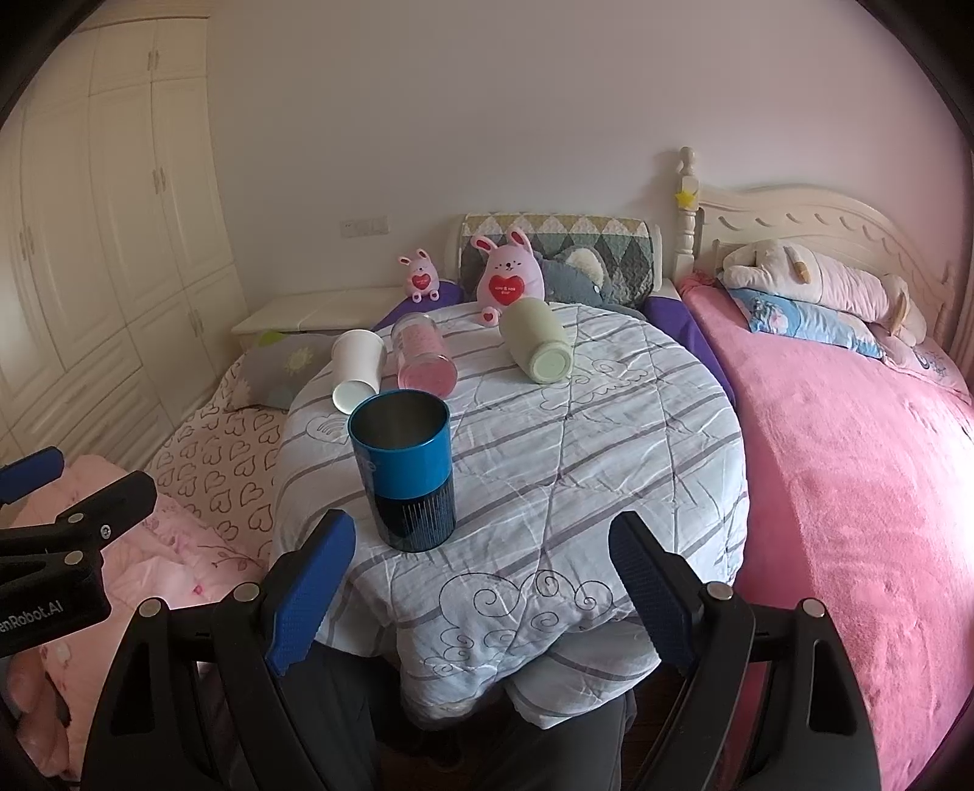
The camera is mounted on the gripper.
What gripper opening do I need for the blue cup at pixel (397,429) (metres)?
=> roughly 0.059 m
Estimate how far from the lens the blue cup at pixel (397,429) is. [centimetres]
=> roughly 26.0 cm
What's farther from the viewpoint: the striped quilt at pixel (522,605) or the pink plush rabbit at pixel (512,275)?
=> the pink plush rabbit
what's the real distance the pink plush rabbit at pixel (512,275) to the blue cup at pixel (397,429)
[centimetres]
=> roughly 41.1 cm
